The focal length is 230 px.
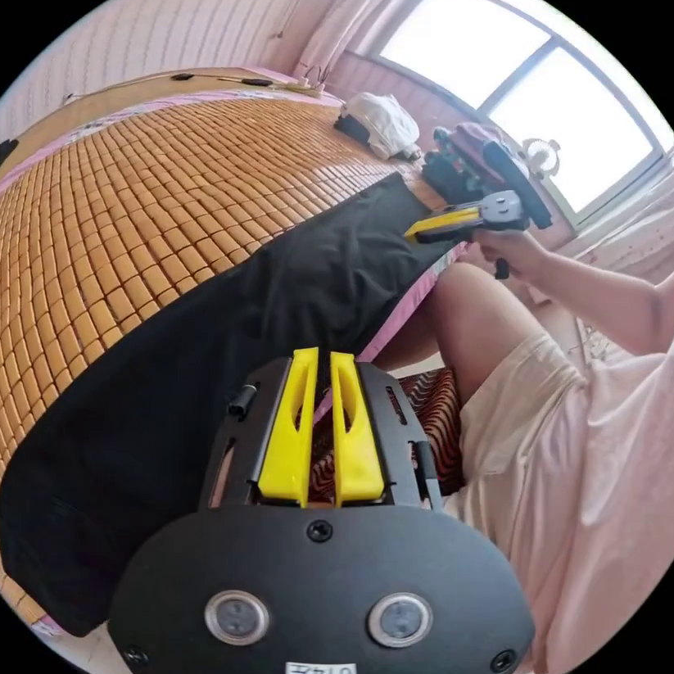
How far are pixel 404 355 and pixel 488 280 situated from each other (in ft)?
1.065

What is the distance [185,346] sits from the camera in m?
0.209

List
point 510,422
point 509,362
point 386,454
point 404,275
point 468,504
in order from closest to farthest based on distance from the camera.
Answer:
point 386,454
point 468,504
point 510,422
point 509,362
point 404,275

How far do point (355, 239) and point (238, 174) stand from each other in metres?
0.269

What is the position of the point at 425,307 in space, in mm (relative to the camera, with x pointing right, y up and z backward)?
(220, 74, -548)

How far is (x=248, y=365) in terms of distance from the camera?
236 millimetres

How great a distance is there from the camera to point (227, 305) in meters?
0.244

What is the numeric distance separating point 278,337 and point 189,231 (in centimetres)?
20.5

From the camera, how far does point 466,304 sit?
429mm

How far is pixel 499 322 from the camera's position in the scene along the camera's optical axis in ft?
1.173

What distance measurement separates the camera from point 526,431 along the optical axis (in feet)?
0.714

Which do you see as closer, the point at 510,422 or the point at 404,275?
the point at 510,422

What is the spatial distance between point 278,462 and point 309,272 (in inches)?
10.89

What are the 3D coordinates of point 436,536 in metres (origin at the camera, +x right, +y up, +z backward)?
(0.025, -0.049, -0.041)

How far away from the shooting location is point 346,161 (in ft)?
1.768

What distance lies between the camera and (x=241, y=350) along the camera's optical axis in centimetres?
23.7

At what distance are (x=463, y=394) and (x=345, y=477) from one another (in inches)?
14.67

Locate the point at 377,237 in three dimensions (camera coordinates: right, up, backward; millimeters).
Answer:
(75, 184, -405)

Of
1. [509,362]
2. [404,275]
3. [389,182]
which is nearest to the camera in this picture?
[509,362]

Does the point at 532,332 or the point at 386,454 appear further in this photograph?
the point at 532,332

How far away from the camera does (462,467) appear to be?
0.304 m

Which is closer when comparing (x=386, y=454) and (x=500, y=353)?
(x=386, y=454)

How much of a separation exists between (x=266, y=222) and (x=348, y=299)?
0.180m
